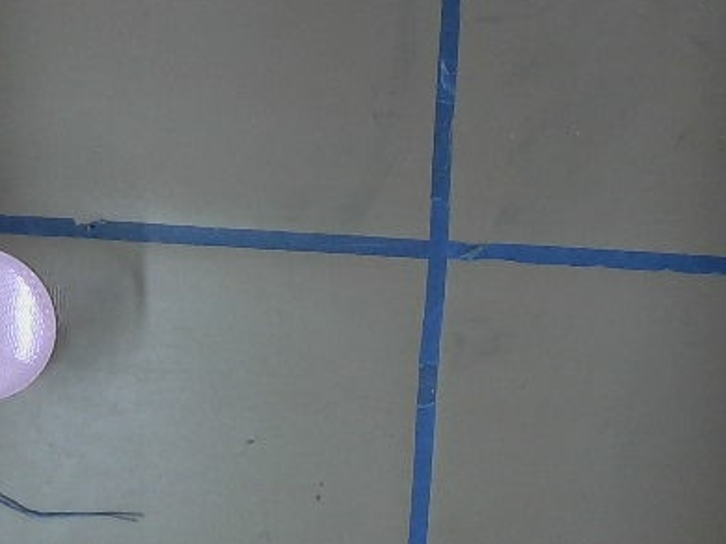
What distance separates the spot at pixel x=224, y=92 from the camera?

0.453 meters

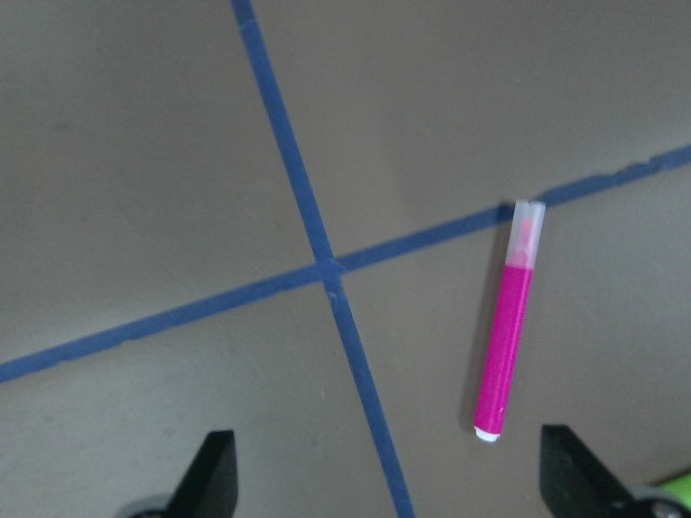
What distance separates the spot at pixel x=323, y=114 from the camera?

0.265 meters

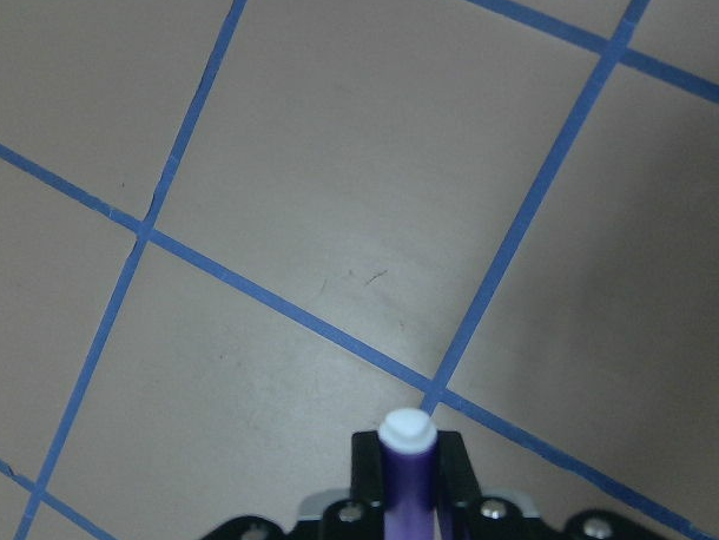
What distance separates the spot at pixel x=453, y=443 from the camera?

0.146 meters

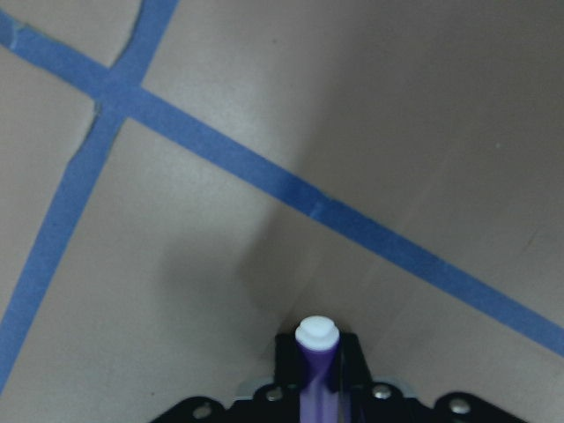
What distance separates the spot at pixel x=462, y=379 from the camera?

0.162 meters

